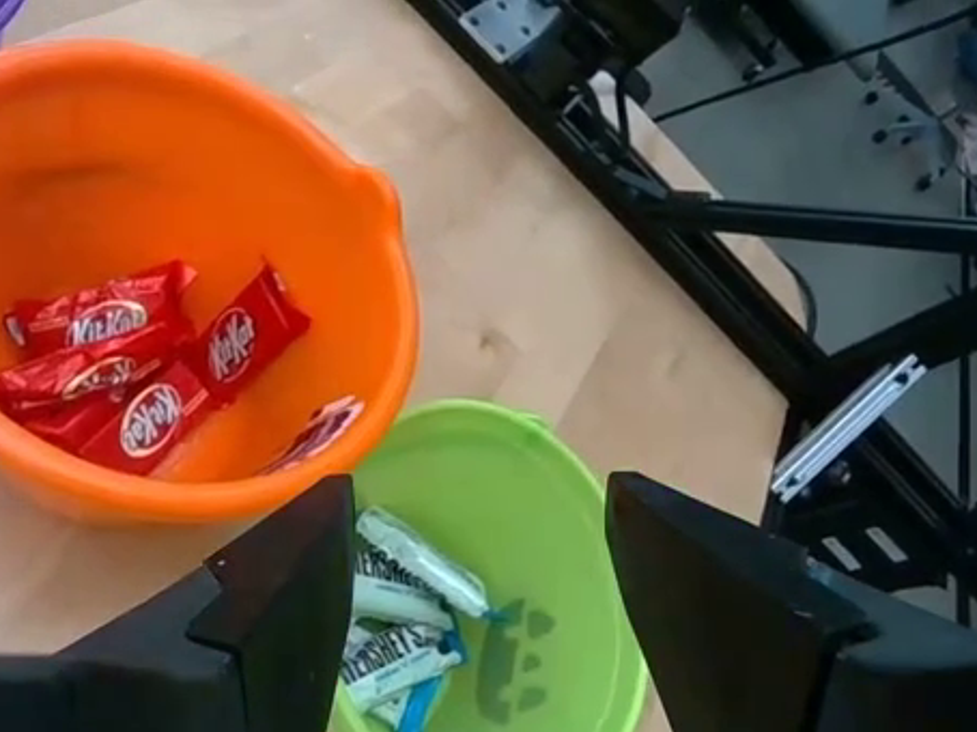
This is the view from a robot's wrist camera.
How far should the jaws open to grab the red candy bar at (257,328)? (in cm) Answer: The real-world width of the red candy bar at (257,328) is close to 3.1 cm.
Identify the one closer to the camera: the green bucket at (472,470) or the orange bucket at (89,160). Answer: The nearer to the camera, of the green bucket at (472,470) and the orange bucket at (89,160), is the orange bucket.
Give an estimate of the distance between the green bucket at (472,470) and the orange bucket at (89,160). (in cm) Answer: The distance from the green bucket at (472,470) to the orange bucket at (89,160) is 20.2 cm.
